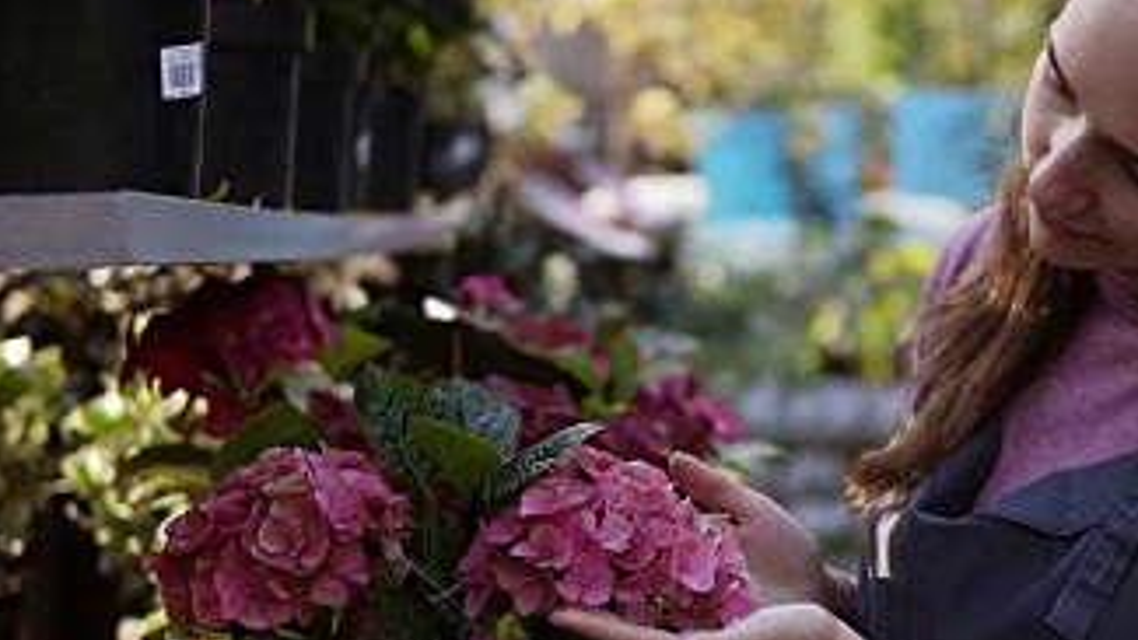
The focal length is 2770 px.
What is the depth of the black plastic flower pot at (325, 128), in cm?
308.4
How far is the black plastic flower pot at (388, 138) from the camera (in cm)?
375.7
